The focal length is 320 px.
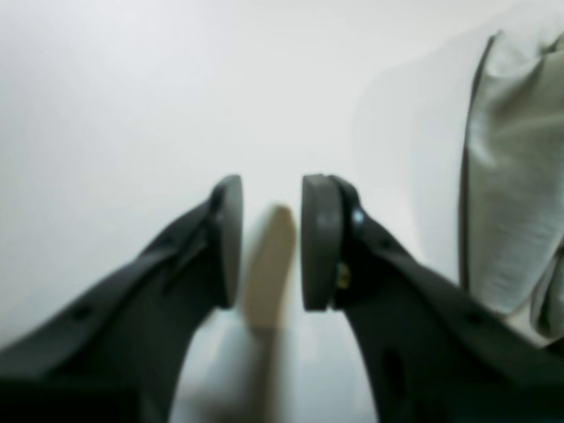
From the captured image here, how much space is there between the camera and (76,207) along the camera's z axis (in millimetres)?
95

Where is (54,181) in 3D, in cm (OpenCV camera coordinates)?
(-6.6, -0.9, 9.2)

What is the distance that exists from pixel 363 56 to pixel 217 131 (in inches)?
2.99

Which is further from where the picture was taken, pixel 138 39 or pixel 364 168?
pixel 364 168

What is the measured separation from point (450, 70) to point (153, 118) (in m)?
0.154

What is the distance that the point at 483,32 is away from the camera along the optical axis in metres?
0.180

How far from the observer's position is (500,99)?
0.627 ft

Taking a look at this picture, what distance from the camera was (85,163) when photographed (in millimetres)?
95

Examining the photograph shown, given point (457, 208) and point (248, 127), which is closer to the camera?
point (248, 127)

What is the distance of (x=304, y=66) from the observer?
128mm

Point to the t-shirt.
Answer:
[534, 176]

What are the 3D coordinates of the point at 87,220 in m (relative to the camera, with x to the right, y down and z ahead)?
(-0.060, 0.003, 0.097)

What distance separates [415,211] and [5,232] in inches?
6.72

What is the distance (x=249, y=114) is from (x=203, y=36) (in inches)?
1.16

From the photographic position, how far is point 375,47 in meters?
0.144

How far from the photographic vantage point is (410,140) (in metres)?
0.163

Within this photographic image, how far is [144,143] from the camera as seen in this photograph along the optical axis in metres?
0.102
